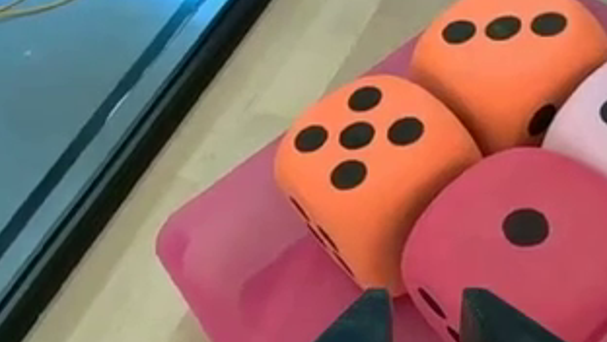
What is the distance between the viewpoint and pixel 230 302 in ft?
1.195

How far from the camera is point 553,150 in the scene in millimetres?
272

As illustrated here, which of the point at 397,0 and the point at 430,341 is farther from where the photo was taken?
the point at 397,0

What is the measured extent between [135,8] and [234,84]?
5.949ft

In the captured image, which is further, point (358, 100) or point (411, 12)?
point (411, 12)

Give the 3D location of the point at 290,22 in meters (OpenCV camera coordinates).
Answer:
(-0.009, -0.126, 0.544)

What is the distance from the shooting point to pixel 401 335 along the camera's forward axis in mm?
324

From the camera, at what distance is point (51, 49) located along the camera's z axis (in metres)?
2.211

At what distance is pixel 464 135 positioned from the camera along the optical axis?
0.294m

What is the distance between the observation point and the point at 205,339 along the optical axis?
1.197 feet

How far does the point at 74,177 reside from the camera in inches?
69.09

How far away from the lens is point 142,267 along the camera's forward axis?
0.419m

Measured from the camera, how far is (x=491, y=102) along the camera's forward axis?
300 mm

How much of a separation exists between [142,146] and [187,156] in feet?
0.105

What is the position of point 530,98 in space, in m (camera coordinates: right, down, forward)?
(0.108, -0.035, 0.293)

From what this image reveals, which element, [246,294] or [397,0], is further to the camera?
[397,0]

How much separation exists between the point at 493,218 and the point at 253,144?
0.240 m

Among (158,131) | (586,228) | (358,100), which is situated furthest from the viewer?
(158,131)

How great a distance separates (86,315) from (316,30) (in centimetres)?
28.1

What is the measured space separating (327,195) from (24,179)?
68.00 inches

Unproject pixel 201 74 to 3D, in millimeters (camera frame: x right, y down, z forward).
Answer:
(-79, -75, 507)

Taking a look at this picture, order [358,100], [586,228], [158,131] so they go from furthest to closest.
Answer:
1. [158,131]
2. [358,100]
3. [586,228]

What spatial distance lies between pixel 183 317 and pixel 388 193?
0.167m
